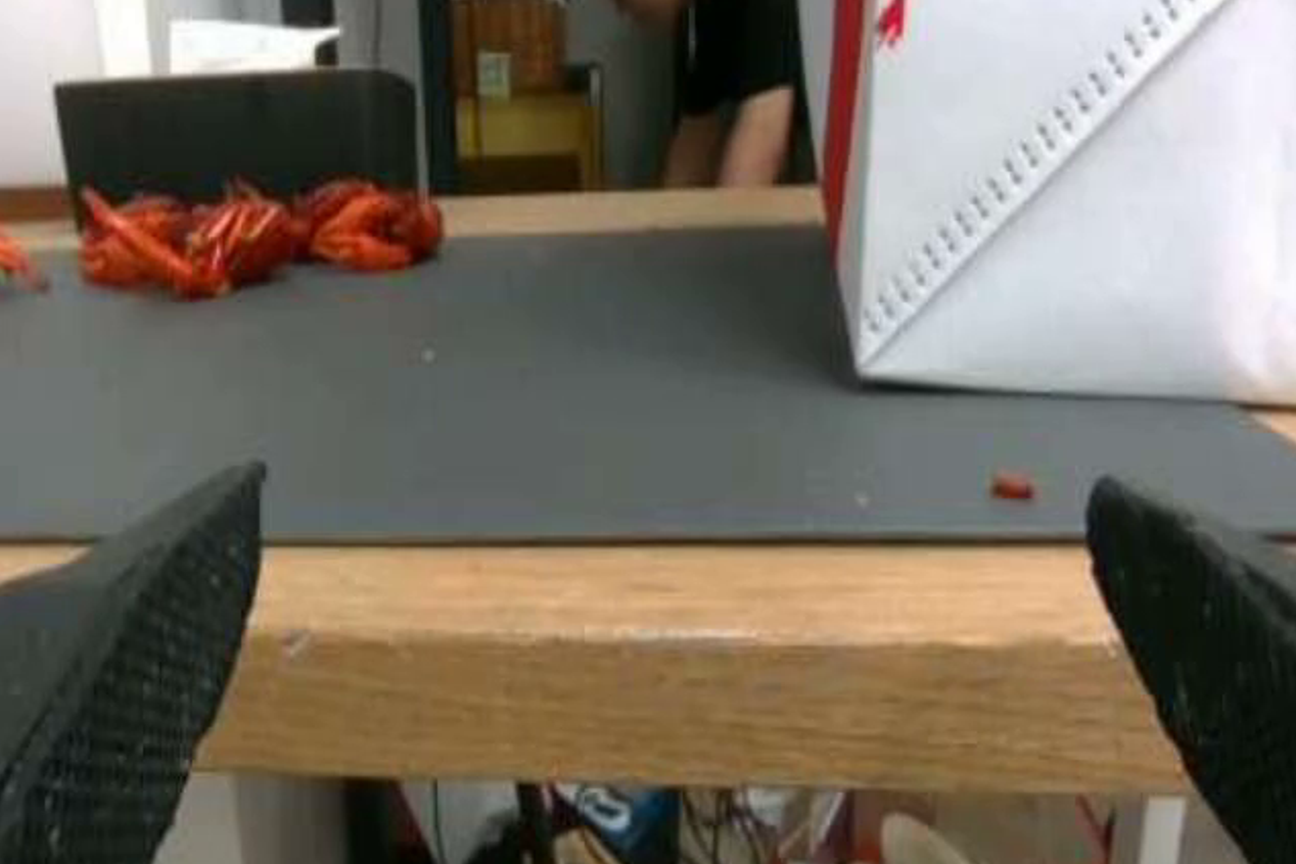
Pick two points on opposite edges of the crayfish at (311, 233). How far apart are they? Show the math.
Actual span ≈ 18.3 cm
Opposite edges: (82, 246), (443, 227)
Apparent span = sqrt((443 - 82)^2 + (246 - 227)^2) = 361 px
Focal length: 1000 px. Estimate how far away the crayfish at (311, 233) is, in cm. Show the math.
Depth = focal length * actual span / apparent span = 1000 * 18.3 / 361 = 50.7 cm
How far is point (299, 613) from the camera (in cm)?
17.6
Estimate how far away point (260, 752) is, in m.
0.178
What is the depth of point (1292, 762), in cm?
8.6
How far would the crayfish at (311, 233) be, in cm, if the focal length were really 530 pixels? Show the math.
Depth = focal length * actual span / apparent span = 530 * 18.3 / 361 = 26.9 cm
